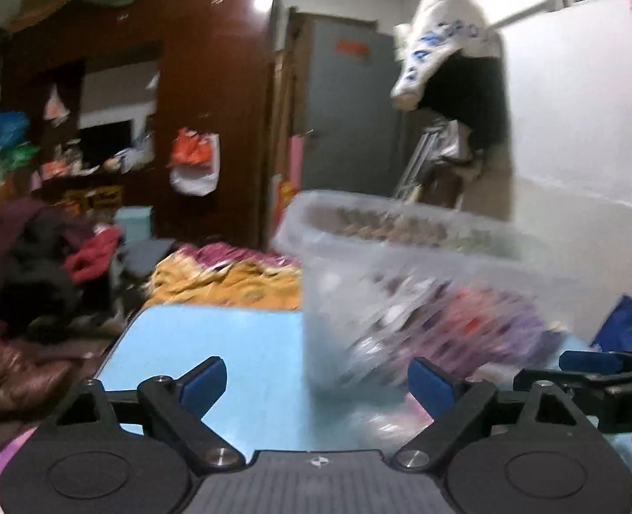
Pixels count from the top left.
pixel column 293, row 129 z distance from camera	2.4 m
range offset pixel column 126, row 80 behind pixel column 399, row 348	1.9 m
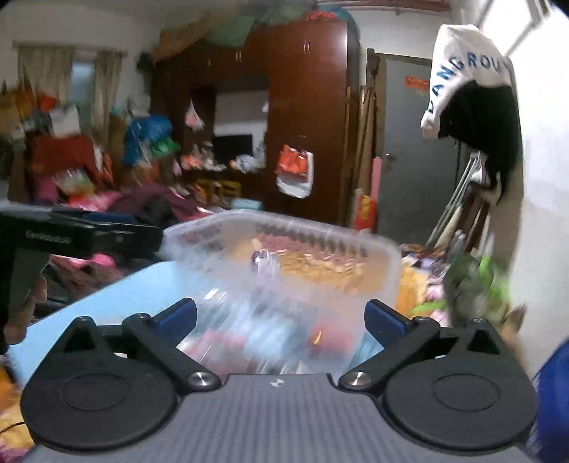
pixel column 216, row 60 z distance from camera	2.4 m
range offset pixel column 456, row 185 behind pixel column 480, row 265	1.5 m
